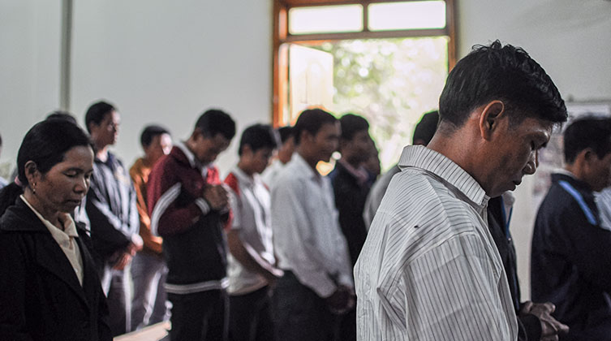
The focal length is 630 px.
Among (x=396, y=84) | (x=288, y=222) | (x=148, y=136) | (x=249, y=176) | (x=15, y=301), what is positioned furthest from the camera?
(x=396, y=84)

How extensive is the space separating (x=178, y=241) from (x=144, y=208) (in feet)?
5.35

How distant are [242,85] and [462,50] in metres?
1.95

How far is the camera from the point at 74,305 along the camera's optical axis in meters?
1.70

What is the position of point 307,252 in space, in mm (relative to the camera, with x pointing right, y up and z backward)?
(12, -392, -3004)

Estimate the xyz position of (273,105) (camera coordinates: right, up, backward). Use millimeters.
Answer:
(-282, 582, -5625)

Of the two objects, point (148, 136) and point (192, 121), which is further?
point (192, 121)

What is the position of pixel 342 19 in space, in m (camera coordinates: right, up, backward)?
(0.33, 1.35, -5.62)

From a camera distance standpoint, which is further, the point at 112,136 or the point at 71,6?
the point at 71,6

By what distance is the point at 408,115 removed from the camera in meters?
5.55

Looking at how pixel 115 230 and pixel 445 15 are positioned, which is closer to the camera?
pixel 115 230

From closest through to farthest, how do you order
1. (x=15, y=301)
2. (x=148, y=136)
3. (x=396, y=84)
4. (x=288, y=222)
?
(x=15, y=301) < (x=288, y=222) < (x=148, y=136) < (x=396, y=84)

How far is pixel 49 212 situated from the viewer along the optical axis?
1.79 meters

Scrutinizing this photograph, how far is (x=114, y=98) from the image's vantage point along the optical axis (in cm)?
604

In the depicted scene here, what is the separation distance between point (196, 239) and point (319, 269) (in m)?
0.59

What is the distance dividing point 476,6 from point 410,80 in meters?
0.82

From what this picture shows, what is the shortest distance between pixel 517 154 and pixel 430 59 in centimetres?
458

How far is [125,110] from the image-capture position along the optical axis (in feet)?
19.7

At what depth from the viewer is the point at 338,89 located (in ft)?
19.2

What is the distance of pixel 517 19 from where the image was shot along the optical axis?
5.15 m

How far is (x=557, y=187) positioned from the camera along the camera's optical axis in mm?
2373

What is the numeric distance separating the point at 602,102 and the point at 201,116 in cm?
347

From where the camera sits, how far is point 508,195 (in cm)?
163
